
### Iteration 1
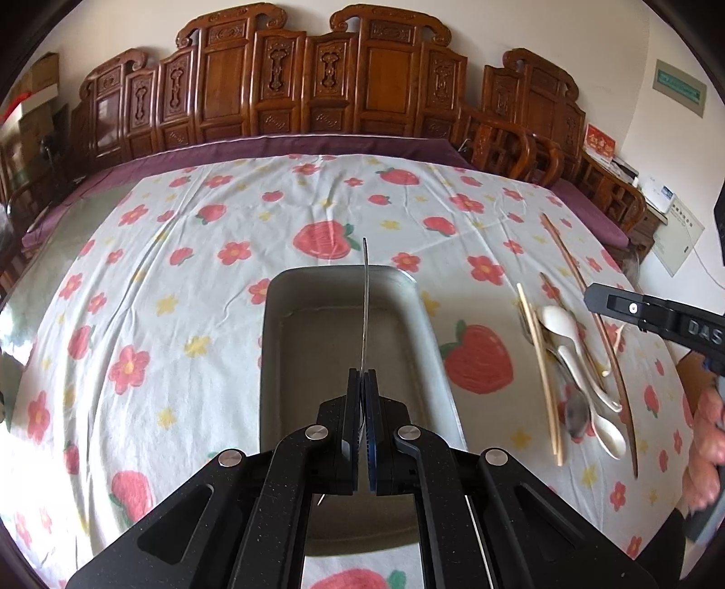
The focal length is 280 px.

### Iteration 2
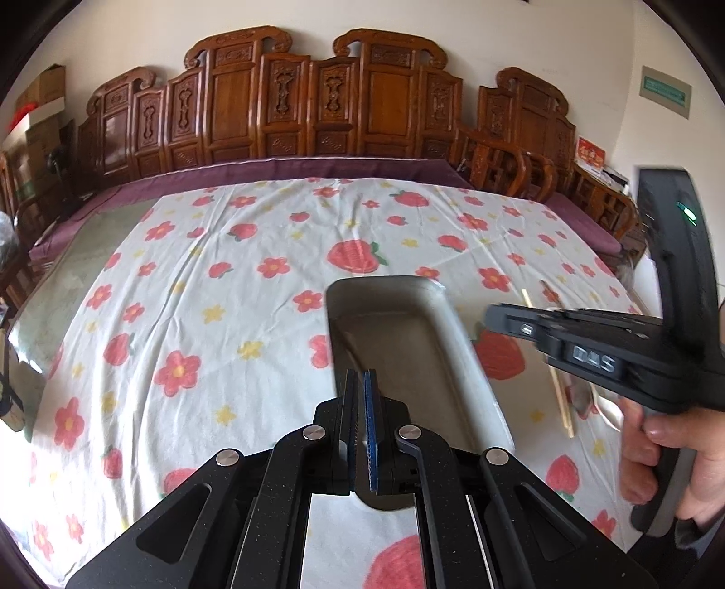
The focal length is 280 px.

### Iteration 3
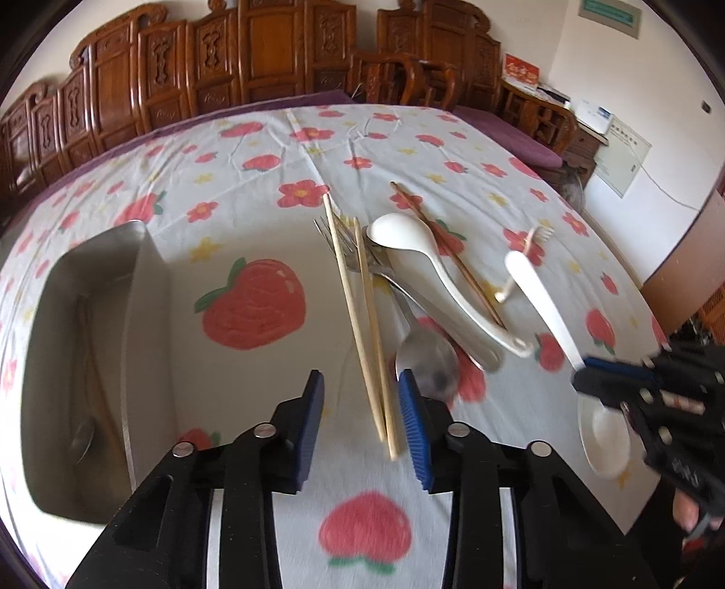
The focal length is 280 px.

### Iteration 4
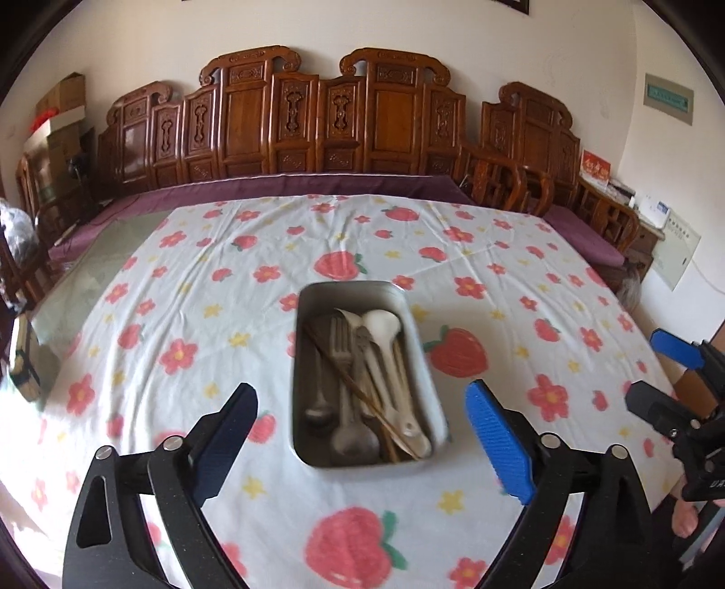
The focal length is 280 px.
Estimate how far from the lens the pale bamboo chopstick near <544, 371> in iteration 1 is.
238 mm.

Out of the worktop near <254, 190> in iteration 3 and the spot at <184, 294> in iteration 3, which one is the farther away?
The worktop near <254, 190> in iteration 3.

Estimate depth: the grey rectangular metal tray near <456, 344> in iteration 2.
249 mm.

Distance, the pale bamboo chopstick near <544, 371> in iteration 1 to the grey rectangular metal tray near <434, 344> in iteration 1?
151 mm.

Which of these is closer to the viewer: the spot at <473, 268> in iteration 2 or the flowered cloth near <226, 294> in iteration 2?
The flowered cloth near <226, 294> in iteration 2.

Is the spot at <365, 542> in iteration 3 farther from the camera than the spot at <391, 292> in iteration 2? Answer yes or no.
No.

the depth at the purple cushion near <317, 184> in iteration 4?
998 mm.

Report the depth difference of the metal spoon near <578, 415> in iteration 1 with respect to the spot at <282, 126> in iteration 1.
-746 mm.

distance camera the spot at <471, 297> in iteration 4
397 mm.

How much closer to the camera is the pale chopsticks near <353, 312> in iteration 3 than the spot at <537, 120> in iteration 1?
758 mm.

